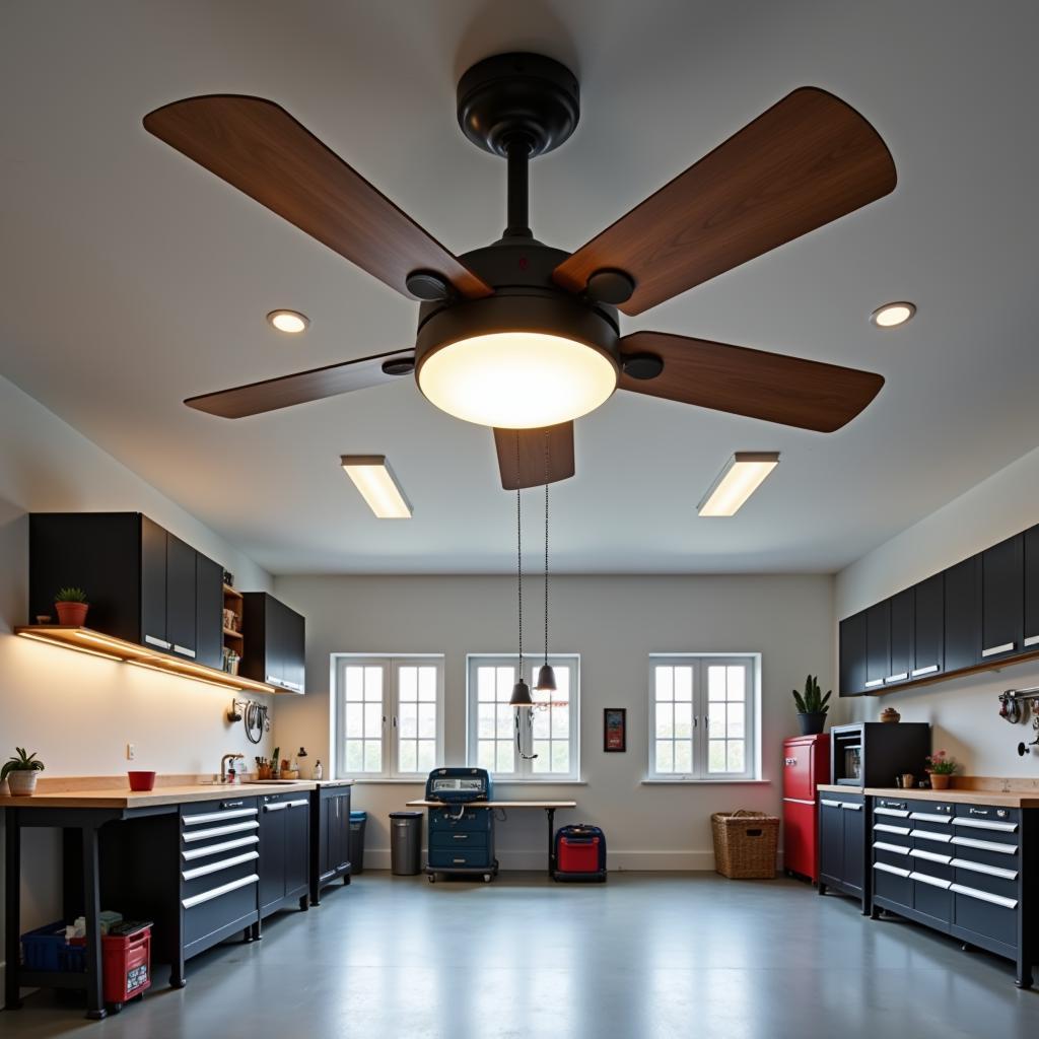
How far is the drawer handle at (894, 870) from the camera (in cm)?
680.9
